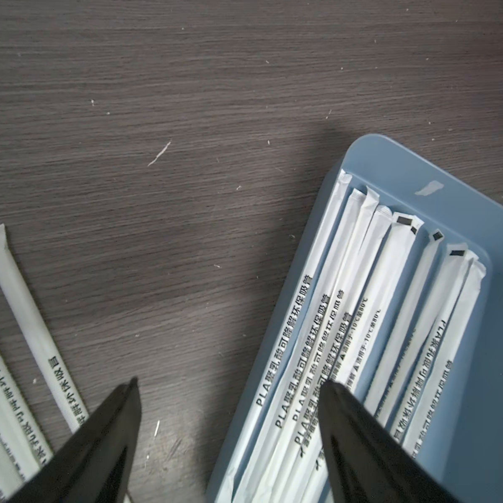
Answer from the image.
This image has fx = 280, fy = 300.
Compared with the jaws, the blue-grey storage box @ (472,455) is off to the right.
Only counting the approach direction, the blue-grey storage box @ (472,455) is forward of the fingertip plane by 5.4cm.
